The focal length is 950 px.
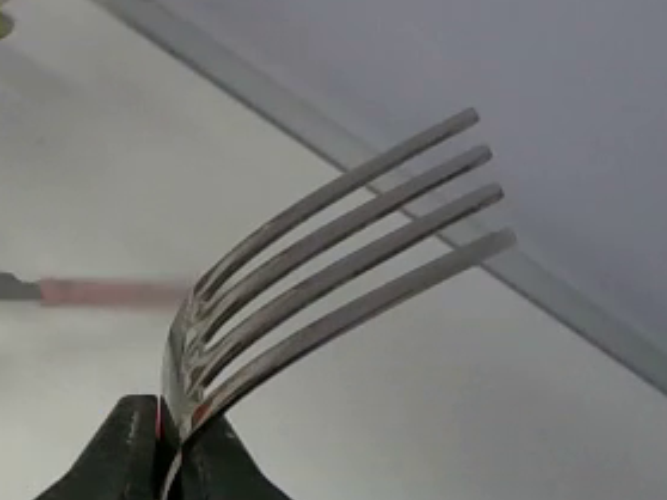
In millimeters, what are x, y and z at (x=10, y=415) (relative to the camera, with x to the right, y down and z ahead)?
(-152, 78, 425)

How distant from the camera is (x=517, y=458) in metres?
0.532

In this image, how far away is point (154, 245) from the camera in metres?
0.484

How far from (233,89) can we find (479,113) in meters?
0.136

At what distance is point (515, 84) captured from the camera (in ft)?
1.619

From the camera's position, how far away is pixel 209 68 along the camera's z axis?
54.0 cm

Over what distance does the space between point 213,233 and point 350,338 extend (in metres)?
0.092

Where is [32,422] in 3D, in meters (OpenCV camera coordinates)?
(-0.142, 0.082, 0.428)

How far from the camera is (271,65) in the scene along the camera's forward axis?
1.818 ft

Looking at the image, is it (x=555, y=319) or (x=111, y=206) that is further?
(x=555, y=319)

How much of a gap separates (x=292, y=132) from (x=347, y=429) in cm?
17.1

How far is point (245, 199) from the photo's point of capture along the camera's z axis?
515 mm

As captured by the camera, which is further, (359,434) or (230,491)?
(359,434)

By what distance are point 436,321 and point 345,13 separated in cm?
17.4

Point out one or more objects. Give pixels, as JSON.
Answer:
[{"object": "silver fork", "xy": [352, 264]}]

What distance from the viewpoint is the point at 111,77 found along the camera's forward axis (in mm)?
507

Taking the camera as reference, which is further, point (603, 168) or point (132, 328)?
point (603, 168)

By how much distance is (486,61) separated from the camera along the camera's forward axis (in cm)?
48.9
